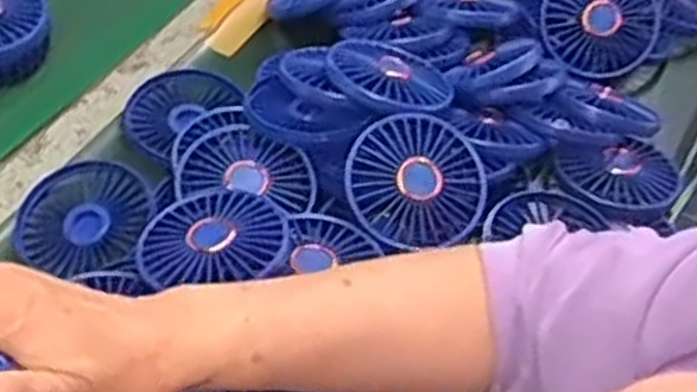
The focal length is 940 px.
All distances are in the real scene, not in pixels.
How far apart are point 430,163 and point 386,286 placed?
0.445ft

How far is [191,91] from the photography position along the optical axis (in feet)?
2.19

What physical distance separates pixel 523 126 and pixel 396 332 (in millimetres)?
242

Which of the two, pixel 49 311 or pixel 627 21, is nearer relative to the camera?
pixel 49 311

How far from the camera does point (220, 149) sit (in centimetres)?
60.5

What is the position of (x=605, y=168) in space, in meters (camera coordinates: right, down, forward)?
(0.177, -0.019, 0.652)

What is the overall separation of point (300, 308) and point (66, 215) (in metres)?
0.22

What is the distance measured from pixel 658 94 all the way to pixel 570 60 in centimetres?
7.1

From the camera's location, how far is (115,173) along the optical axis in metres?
0.60

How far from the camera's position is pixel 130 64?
69.1 cm

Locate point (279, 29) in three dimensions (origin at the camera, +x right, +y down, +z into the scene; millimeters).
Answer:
(-53, -126, 716)

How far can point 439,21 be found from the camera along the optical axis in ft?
2.25

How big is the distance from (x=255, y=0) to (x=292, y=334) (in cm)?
37.4

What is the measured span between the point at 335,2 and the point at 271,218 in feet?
0.71

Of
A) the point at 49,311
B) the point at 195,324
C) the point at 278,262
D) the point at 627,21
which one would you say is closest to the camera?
the point at 49,311

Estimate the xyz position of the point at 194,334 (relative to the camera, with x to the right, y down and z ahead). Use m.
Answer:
(-0.066, 0.059, 0.403)

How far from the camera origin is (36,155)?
24.62 inches

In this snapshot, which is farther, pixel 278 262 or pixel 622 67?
pixel 622 67

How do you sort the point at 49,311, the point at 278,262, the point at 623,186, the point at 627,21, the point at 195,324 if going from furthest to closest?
1. the point at 627,21
2. the point at 623,186
3. the point at 278,262
4. the point at 195,324
5. the point at 49,311

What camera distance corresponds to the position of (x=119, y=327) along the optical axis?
15.15 inches

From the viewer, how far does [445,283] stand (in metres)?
0.48

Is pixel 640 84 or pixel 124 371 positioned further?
pixel 640 84

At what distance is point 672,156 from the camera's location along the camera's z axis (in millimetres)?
677
